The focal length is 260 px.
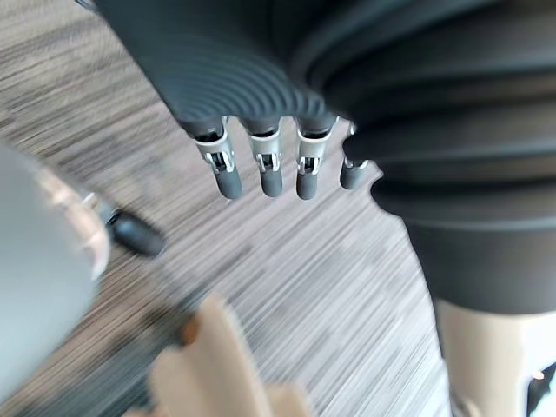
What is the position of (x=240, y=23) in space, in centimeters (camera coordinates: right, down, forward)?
(-1.1, -4.6, 6.3)

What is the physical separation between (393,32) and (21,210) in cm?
25.7

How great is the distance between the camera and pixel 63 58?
524mm

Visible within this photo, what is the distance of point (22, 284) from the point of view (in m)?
0.17

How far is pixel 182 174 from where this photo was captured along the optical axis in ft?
2.03

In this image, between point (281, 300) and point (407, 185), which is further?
point (281, 300)

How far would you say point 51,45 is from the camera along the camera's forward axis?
20.28 inches

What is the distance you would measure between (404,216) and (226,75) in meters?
0.06

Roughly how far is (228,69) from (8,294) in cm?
20.2

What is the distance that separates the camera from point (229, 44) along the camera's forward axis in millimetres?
67

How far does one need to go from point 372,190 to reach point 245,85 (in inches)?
1.91

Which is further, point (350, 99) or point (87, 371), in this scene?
point (87, 371)

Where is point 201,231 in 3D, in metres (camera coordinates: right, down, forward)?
(-0.204, 0.036, 0.637)

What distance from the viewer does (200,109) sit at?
0.09 meters

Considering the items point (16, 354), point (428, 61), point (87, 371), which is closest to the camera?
point (428, 61)

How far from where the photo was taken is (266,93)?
0.266ft

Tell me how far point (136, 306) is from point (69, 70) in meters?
0.51

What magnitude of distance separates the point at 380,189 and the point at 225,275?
24.87 inches

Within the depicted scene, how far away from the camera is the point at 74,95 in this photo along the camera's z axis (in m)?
0.53

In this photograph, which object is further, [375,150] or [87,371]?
[87,371]

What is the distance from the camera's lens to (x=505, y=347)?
0.06m

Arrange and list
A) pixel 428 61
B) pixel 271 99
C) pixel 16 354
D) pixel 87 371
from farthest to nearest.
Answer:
pixel 87 371, pixel 16 354, pixel 271 99, pixel 428 61

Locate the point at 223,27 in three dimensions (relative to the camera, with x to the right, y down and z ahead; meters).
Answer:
(-0.015, -0.046, 0.064)
